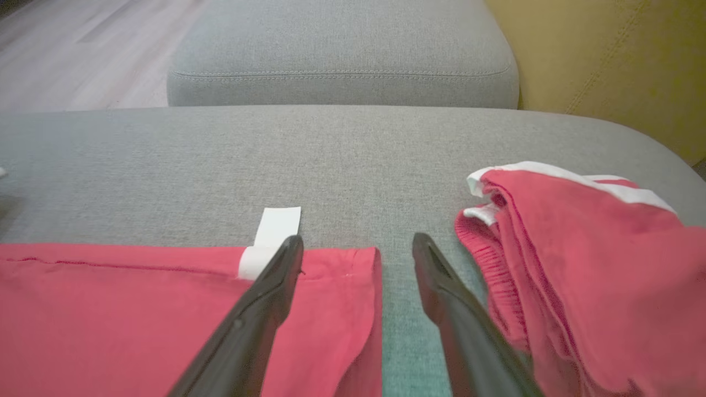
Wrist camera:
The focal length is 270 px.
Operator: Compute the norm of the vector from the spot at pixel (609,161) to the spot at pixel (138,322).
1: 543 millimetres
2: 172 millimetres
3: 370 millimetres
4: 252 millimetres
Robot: 3
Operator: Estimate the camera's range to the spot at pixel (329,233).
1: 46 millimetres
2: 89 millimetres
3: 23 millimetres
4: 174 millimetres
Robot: 4
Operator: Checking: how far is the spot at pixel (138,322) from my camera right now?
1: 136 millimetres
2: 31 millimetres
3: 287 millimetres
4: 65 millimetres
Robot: 1
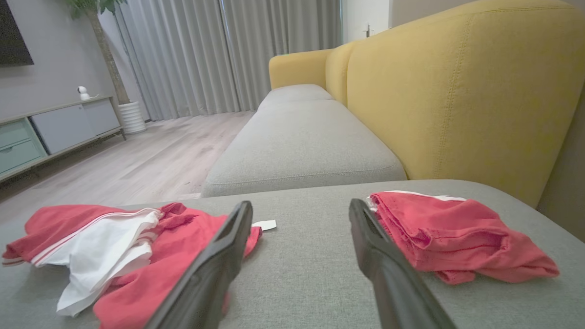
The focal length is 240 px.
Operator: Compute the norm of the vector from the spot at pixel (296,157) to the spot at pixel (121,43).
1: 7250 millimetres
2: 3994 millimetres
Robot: 2
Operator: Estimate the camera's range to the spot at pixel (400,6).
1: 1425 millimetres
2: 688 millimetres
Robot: 1
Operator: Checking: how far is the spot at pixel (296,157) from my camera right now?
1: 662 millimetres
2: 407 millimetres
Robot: 1
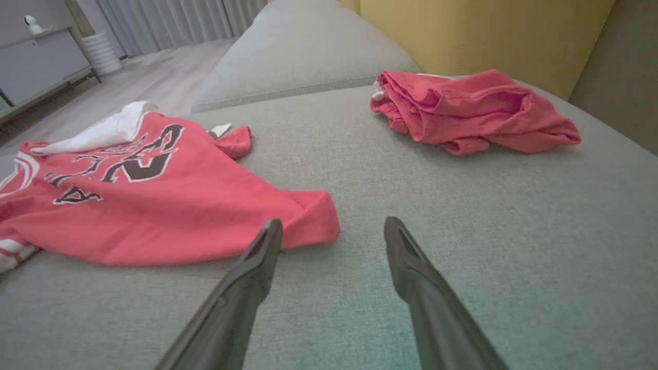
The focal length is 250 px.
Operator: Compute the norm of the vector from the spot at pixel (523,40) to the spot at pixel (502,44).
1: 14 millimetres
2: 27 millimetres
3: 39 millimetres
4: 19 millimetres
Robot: 3
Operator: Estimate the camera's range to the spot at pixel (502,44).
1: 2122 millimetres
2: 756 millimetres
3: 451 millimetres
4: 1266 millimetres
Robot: 3
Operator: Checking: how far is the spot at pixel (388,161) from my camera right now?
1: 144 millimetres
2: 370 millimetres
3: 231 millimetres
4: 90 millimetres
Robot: 3
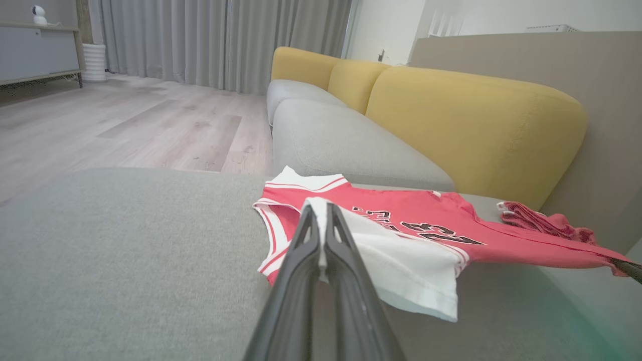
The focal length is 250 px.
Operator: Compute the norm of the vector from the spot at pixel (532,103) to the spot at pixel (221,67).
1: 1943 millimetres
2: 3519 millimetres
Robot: 2
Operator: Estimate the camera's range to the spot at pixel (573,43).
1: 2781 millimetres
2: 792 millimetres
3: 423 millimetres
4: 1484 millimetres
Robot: 2
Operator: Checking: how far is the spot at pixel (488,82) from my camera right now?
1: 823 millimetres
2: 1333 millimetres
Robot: 1
